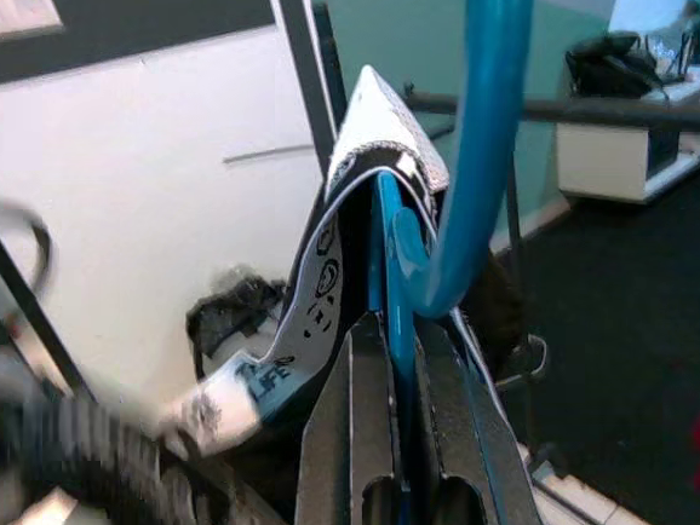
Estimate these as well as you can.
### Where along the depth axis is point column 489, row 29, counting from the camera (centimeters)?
6.1 centimeters

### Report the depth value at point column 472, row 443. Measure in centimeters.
6.8 centimeters

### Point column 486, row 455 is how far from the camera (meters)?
0.067 meters

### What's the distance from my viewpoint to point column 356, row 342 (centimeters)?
8.3 centimeters

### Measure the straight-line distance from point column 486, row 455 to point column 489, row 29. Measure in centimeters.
5.6 centimeters

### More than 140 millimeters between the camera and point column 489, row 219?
no

